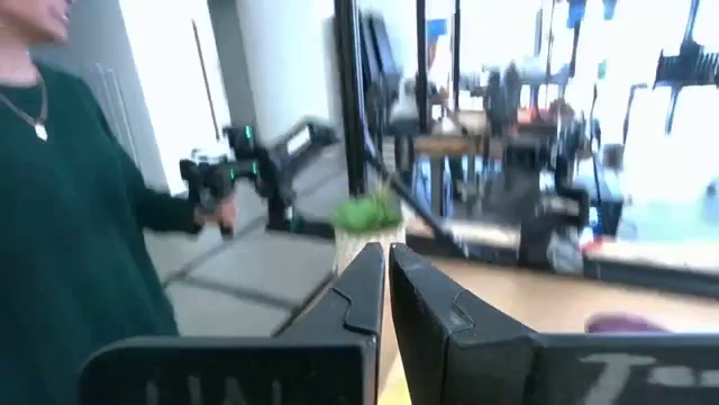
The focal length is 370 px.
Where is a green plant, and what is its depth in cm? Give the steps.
Position in the image: (367, 214)
Edge pixels: (335, 226), (397, 204)
Span in the image = √((397 − 335)² + (226 − 204)²) = 66 px
True span ≈ 12.8 cm
Distance from the camera = focal length × true span ÷ span in the image = 370 × 12.8 ÷ 66 = 71.8 cm
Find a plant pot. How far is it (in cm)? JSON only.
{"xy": [351, 242], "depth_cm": 66.0}
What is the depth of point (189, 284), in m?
2.630
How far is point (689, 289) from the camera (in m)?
0.608
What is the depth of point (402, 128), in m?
2.129
